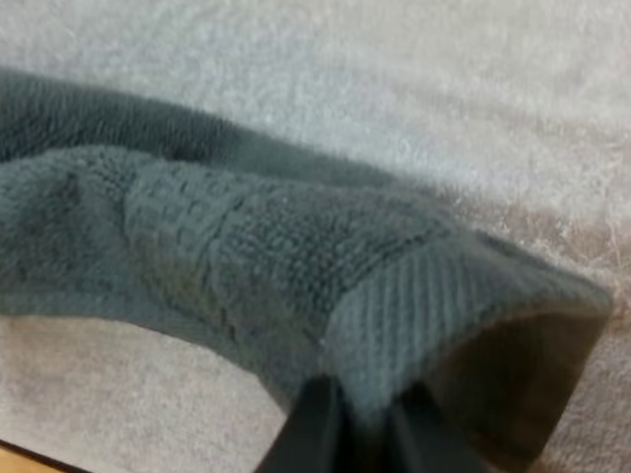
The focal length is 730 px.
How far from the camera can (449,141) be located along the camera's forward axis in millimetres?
332

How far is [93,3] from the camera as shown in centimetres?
38.1

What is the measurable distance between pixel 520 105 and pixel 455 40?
0.140 ft

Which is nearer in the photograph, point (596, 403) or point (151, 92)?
point (596, 403)

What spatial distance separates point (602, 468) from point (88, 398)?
0.23 m

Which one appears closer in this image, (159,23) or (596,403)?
(596,403)

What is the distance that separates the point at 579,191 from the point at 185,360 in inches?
7.56

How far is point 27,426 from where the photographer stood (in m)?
0.35

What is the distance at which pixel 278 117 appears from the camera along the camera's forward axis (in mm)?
350

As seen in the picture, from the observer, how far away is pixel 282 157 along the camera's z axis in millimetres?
342

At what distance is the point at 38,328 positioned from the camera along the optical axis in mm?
359

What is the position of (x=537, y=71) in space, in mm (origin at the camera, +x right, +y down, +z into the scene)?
(98, -73, 328)

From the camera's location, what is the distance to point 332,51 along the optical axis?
350mm

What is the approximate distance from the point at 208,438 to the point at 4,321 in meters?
0.12

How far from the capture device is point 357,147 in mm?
340

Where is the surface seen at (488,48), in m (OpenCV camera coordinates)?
(0.077, -0.084, 0.335)

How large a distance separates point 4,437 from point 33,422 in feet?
0.05

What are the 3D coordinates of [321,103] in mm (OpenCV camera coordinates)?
(3, -62, 347)

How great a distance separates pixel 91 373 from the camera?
349 millimetres

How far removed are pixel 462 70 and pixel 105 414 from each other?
22.9 cm
